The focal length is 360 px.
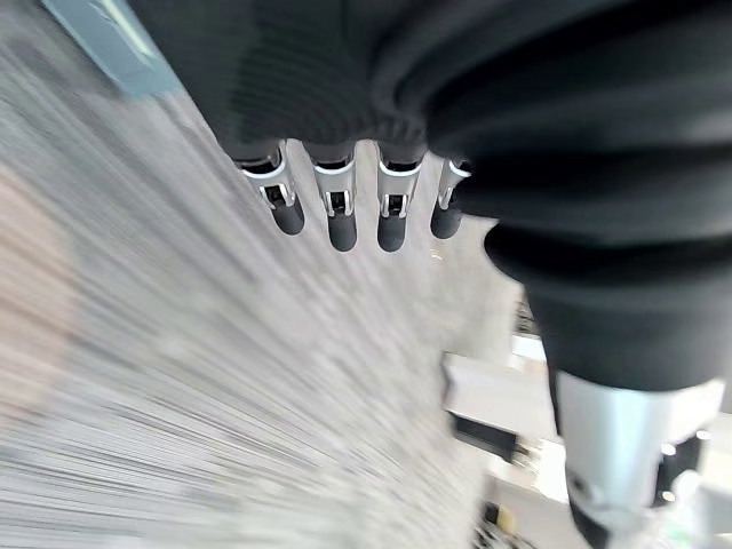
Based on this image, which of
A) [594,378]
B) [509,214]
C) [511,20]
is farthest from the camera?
[594,378]

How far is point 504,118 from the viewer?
0.258 ft

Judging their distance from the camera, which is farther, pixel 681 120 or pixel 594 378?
pixel 594 378

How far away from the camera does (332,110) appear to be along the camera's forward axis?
0.100m

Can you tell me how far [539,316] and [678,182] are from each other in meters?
0.061

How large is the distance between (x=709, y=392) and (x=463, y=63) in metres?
0.142

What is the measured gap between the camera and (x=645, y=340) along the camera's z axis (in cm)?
10.8

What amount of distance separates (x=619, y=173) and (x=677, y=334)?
0.191ft

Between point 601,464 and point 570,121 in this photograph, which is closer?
point 570,121

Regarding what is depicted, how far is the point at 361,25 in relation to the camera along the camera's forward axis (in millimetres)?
77

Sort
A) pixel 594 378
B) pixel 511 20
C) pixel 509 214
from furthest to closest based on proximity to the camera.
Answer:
1. pixel 594 378
2. pixel 509 214
3. pixel 511 20

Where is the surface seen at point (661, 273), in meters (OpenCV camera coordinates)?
(0.070, -0.005, 0.087)

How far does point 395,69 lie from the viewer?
0.084 metres

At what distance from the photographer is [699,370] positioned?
0.372 ft

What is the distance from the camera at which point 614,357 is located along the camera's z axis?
119 mm

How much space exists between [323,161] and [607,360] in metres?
0.136

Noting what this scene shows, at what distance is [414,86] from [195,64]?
48 millimetres

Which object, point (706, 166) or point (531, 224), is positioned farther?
point (531, 224)

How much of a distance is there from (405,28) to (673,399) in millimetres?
146

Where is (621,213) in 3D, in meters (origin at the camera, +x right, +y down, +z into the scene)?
(0.054, -0.018, 0.078)

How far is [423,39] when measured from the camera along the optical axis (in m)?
0.074

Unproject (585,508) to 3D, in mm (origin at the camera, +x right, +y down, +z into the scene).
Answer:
(124, 125, 211)

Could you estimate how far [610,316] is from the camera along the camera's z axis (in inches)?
4.16
